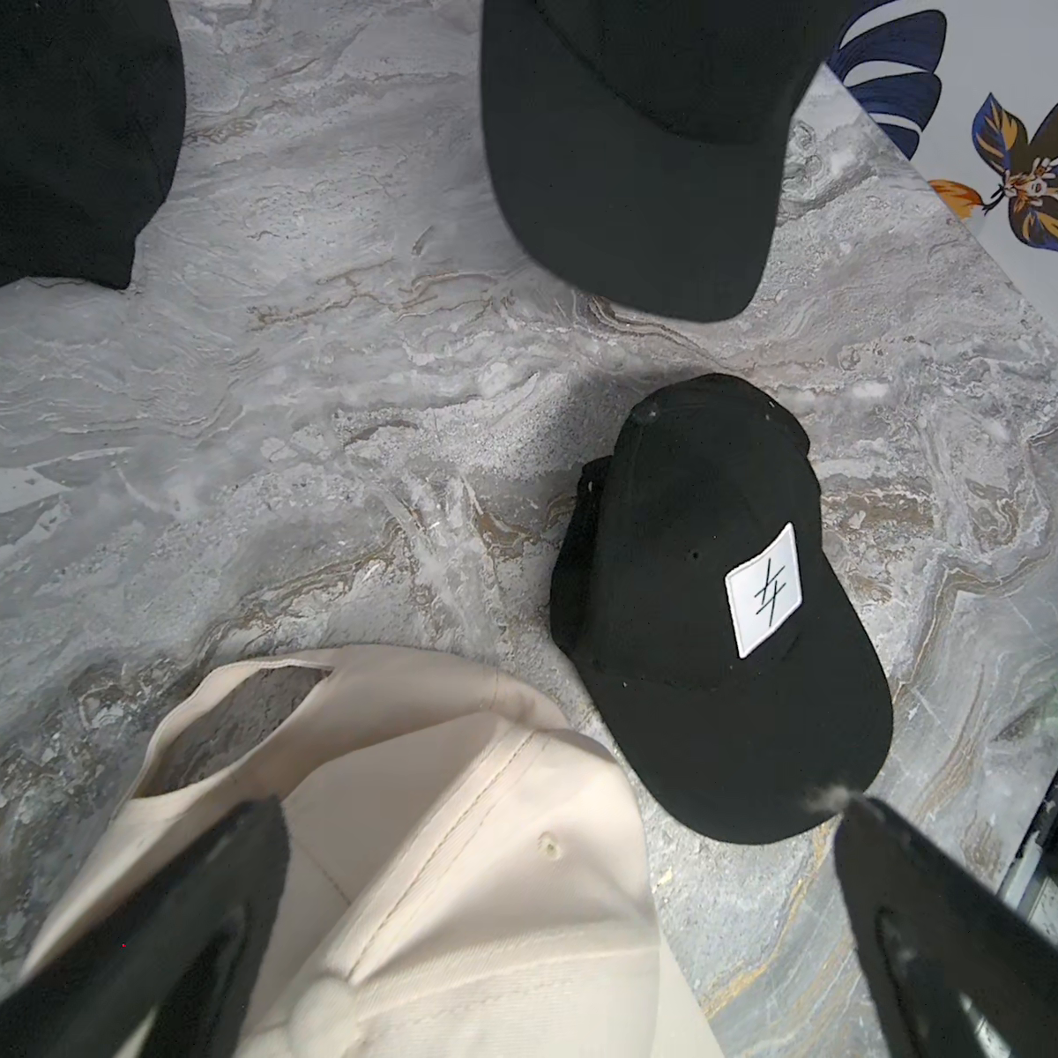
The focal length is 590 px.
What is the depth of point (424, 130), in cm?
38.0
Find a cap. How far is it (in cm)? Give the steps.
Location: (704, 622)
Endpoints: (637, 404), (778, 839)
Span in the image = sqrt((778 - 637)^2 + (839 - 404)^2) = 457 px
True span: about 21.8 cm
Depth = focal length * true span / span in the image = 590 * 21.8 / 457 = 28.1 cm
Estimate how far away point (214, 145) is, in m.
0.338
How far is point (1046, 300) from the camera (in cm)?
55.2
